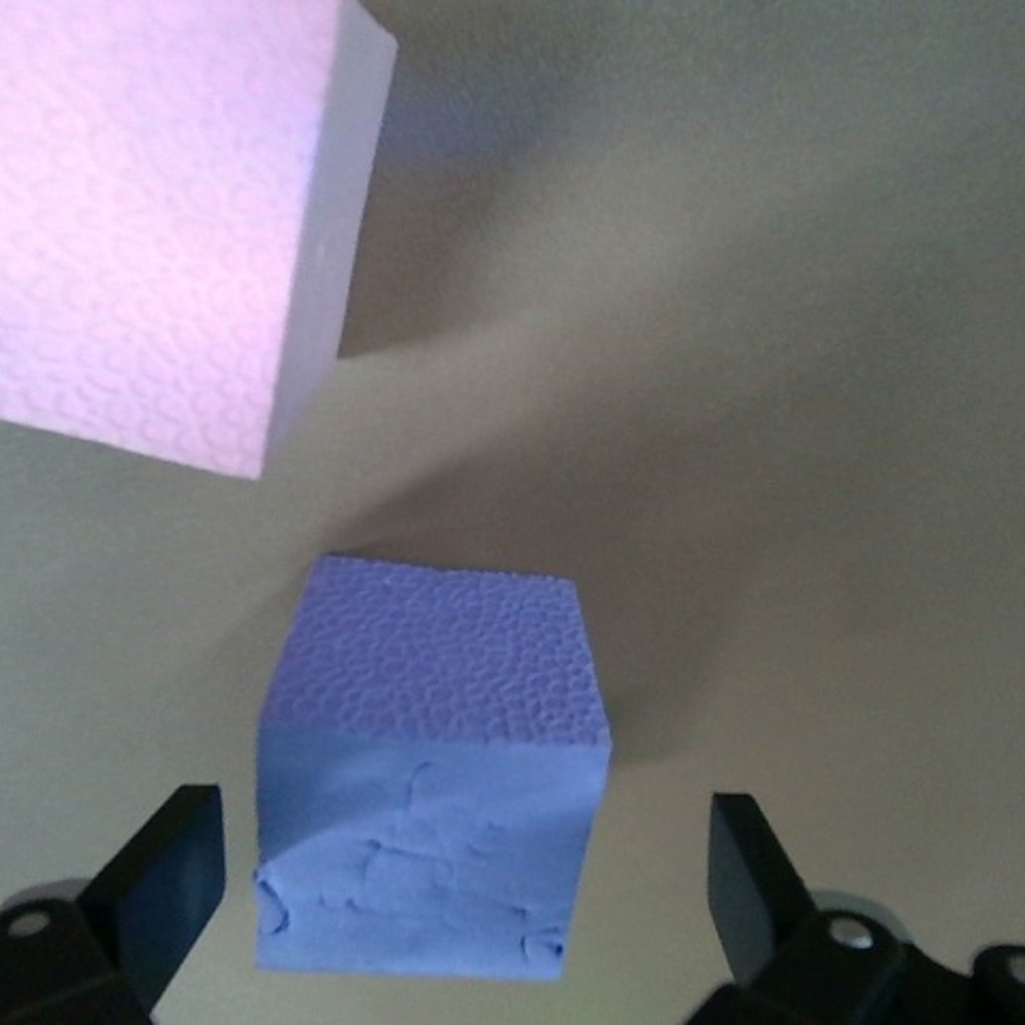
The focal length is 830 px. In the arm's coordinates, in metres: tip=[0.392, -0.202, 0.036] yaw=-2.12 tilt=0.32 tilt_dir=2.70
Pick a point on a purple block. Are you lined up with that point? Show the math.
Purple block: pixel (430, 793)
Spot straight below the gripper: (467, 834)
Gap right in the image ≈ -0.005 m
Gap up in the image ≈ 0.023 m
Image right, in the arm's axes = (cos(yaw), sin(yaw)) = (cos(-2.12), sin(-2.12)) = (-0.522, -0.853)
Image up, in the arm's axes = (-sin(yaw), cos(yaw)) = (0.853, -0.522)
Move = gap right * image right + gap up * image up = -0.005 * (-0.522, -0.853) + 0.023 * (0.853, -0.522) = (0.022, -0.008) m
New position = tip + move = (0.392, -0.202) + (0.022, -0.008) = (0.414, -0.210) m
Length of the move = sqrt(0.022^2 + (-0.008)^2) = 0.023 m
Lined up (within 0.02 m)? 0.023 >= 0.02, so no
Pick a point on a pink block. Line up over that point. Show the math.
Pink block: pixel (86, 216)
Spot straight below the gripper: (467, 834)
Gap right in the image ≈ -0.038 m
Gap up in the image ≈ 0.117 m
Image right, in the arm's axes = (cos(yaw), sin(yaw)) = (cos(-2.12), sin(-2.12)) = (-0.522, -0.853)
Image up, in the arm's axes = (-sin(yaw), cos(yaw)) = (0.853, -0.522)
Move = gap right * image right + gap up * image up = -0.038 * (-0.522, -0.853) + 0.117 * (0.853, -0.522) = (0.120, -0.029) m
New position = tip + move = (0.392, -0.202) + (0.120, -0.029) = (0.512, -0.231) m
Length of the move = sqrt(0.120^2 + (-0.029)^2) = 0.123 m
Lined up already (within 0.02 m)? 0.123 >= 0.02, so no
